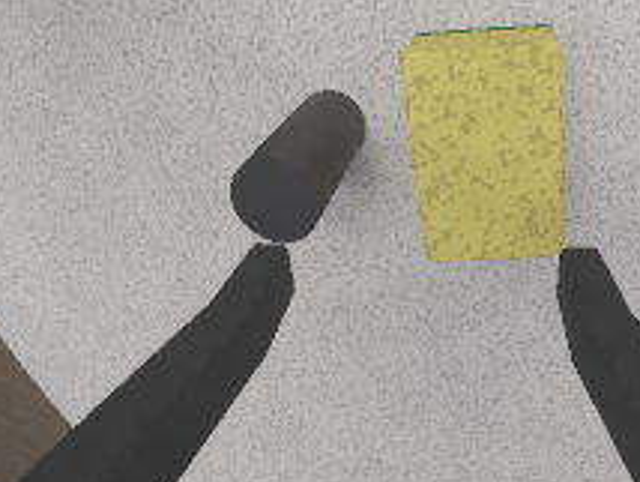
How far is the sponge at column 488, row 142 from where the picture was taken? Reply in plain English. The estimated depth of the sponge at column 488, row 142 from the camera is 19.8 cm.
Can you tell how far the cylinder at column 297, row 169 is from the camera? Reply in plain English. By my estimate, the cylinder at column 297, row 169 is 18.7 cm from the camera.
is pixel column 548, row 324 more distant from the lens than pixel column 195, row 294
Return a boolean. false
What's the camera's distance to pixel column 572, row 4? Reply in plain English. In camera coordinates, pixel column 572, row 4 has a depth of 19.3 cm.
